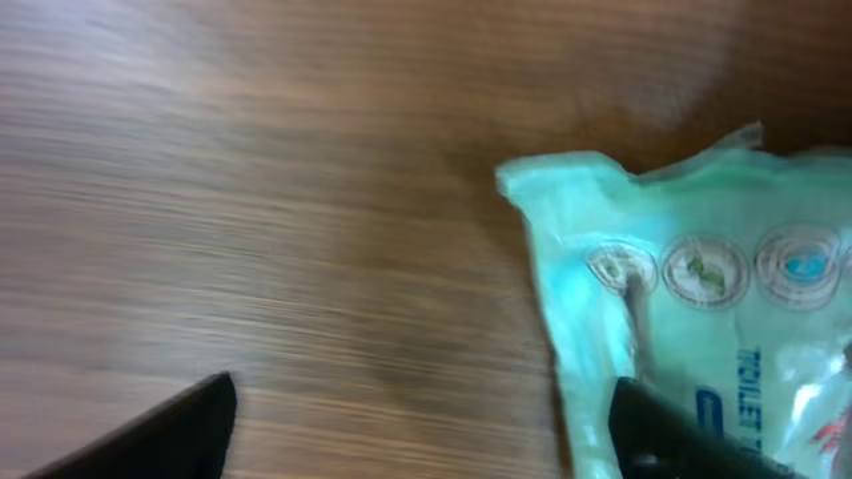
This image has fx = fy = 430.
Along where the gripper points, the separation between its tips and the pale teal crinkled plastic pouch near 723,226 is 1.8 cm.
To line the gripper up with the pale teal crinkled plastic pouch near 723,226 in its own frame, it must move 3.3 cm up.
